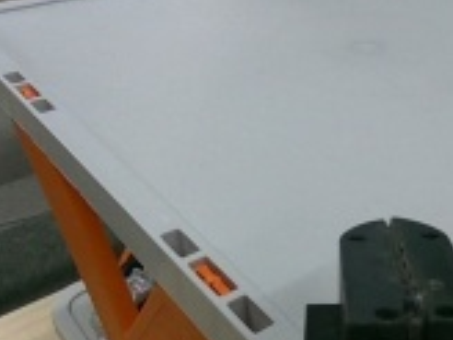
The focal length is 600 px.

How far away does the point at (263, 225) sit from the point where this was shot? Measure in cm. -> 13.4cm.
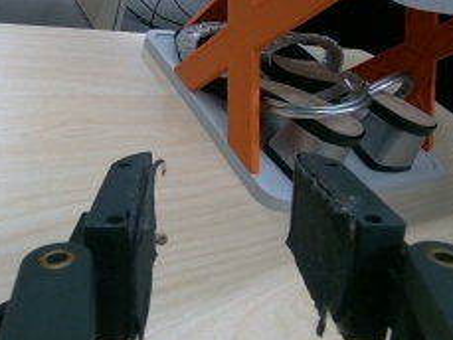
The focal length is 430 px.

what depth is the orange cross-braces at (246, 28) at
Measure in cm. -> 31.4cm.
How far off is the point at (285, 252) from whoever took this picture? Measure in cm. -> 29.2cm.
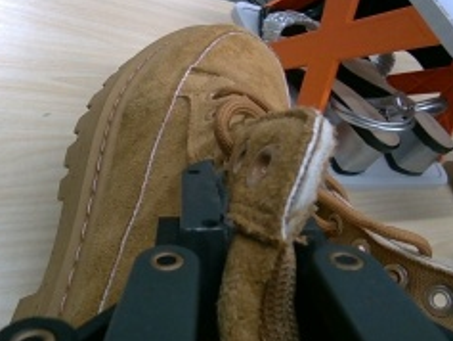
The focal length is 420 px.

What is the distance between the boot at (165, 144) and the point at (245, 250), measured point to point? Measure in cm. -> 7.1cm.
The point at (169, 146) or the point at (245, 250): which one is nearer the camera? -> The point at (245, 250).
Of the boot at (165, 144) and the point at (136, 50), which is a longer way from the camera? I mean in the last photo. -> The point at (136, 50).
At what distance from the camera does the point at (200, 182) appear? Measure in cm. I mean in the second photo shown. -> 31.3cm.
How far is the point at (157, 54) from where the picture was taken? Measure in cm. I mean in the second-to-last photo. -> 42.8cm.
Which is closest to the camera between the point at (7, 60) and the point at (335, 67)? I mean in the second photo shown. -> The point at (7, 60).
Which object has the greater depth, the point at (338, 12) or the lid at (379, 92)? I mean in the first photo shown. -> The point at (338, 12).
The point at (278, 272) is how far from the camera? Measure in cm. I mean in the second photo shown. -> 27.7cm.
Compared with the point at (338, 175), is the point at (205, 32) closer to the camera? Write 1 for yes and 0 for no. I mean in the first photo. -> 0
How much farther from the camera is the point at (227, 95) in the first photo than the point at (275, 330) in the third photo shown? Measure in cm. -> 11.9cm.
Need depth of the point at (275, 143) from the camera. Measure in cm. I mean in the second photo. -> 33.6cm.
